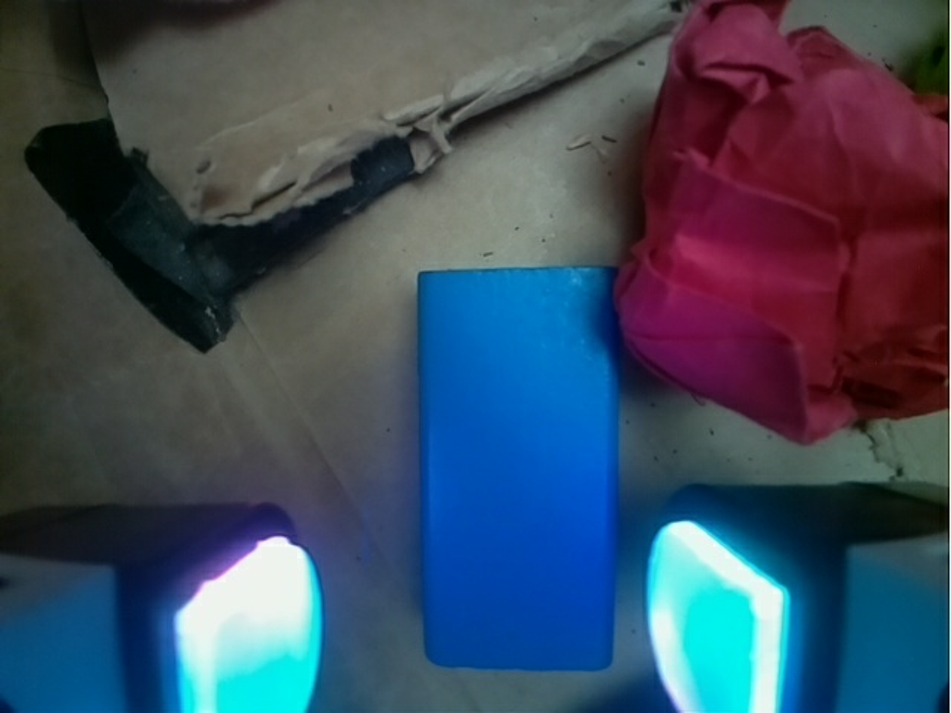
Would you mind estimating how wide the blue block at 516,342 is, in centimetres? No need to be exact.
roughly 3 centimetres
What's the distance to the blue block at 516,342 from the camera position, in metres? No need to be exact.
roughly 0.07 metres
